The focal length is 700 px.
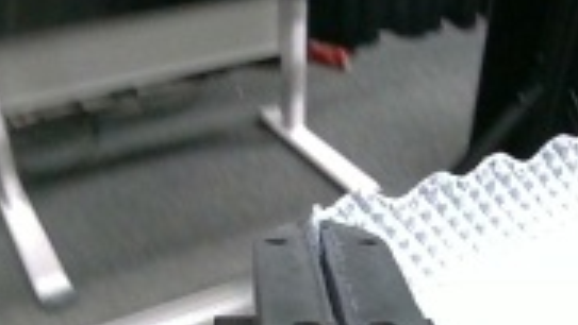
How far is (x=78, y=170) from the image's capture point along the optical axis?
5.624 feet

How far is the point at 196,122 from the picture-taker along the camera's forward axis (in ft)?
6.346

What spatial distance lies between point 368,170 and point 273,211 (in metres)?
0.313

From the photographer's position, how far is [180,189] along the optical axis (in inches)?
65.03

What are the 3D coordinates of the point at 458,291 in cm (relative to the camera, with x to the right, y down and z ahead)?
(4.2, 3.2, 17.1)

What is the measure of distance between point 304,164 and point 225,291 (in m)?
0.511

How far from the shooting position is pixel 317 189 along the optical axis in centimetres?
166.3

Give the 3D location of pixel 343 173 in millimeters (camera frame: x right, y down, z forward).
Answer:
(129, 31, 1703)

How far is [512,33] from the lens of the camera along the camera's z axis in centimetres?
144.9

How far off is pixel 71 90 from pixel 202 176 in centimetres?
37.0

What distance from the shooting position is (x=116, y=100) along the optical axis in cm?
203.2

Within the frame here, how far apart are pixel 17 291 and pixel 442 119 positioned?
4.050ft

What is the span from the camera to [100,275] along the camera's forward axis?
1384 millimetres

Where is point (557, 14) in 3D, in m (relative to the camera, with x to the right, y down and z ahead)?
(0.512, -0.280, 1.403)

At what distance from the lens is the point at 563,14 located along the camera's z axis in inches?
54.81

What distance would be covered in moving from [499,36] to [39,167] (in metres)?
1.116

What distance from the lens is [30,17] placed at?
172.8 cm
